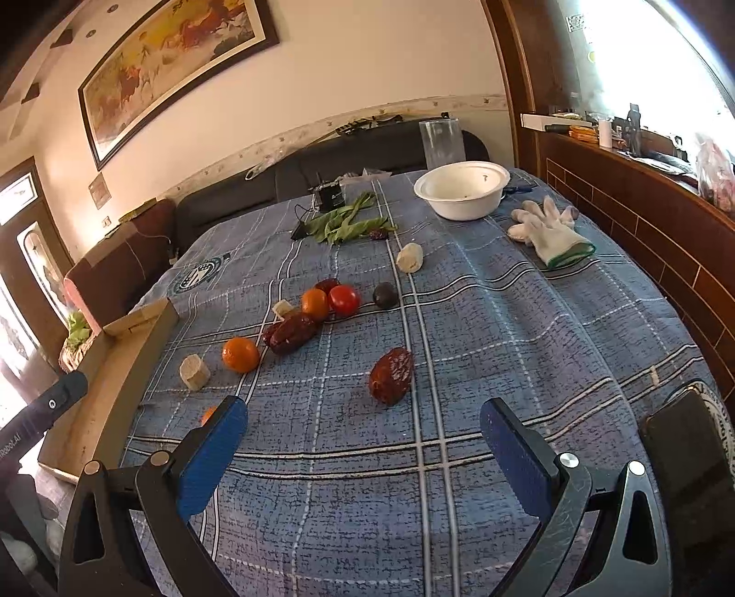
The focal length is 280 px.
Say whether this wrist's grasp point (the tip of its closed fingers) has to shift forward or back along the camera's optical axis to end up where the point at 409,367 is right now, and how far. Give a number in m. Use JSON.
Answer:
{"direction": "forward", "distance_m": 0.069}

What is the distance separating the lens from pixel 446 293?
26.9cm

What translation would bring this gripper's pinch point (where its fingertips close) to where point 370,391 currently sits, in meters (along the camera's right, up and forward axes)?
(0.004, -0.020, 0.078)

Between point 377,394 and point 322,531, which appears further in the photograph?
point 377,394

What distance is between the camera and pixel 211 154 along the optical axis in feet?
4.646

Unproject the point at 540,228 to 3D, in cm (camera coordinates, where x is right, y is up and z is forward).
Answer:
(21.2, 10.5, 27.7)

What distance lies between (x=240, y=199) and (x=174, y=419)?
1460mm

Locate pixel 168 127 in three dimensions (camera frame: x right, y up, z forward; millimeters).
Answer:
(-1335, 1302, 1255)

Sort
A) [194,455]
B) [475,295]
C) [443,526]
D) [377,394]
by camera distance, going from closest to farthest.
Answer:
[194,455], [443,526], [377,394], [475,295]

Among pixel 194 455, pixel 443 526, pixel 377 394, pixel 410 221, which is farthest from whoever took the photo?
pixel 410 221

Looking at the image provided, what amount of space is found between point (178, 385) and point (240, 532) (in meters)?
0.191

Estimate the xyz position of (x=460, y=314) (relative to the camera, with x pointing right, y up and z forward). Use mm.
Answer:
(87, 2, 240)

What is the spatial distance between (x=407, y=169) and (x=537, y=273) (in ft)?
3.876

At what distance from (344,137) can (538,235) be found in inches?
50.81

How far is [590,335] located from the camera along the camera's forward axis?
0.597ft

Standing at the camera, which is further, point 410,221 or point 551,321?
point 410,221

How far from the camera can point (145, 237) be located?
4.433ft

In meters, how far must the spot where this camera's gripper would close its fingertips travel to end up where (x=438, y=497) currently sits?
0.078

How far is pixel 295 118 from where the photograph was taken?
1.283 m

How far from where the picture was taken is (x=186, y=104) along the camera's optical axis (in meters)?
1.164

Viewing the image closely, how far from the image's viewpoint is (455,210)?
1.173ft

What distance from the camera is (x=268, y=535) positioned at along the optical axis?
12.8 cm

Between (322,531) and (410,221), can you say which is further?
(410,221)

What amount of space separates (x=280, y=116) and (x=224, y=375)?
162.0 centimetres

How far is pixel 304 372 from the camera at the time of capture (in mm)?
237

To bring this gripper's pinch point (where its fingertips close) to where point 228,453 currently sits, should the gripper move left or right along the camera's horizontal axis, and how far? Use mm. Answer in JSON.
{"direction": "left", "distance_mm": 49}

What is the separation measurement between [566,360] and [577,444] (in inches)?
2.57
